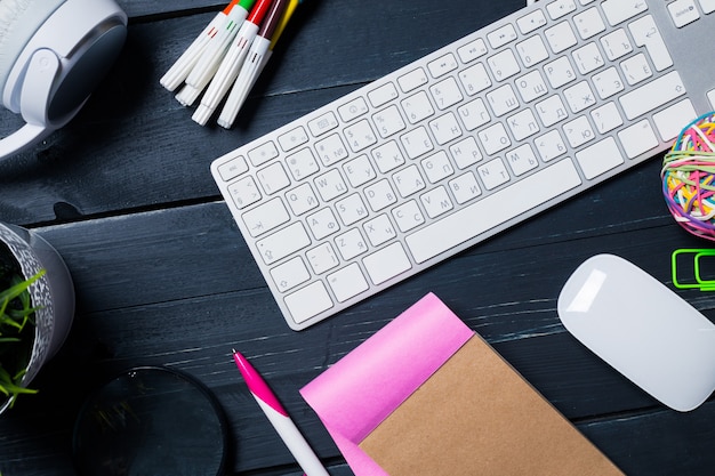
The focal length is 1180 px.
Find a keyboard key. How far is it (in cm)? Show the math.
Location: (491, 210)
Opposite edges: (411, 251), (576, 171)
Size in pixels = √((576 - 411)² + (251 - 171)²) = 183 px
Physical size ≈ 10.9 cm
Distance from the camera = focal length · physical size / size in pixels = 1180 · 10.9 / 183 = 70.3 cm
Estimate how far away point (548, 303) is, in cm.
73.0
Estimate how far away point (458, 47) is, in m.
0.709
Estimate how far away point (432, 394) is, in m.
0.701
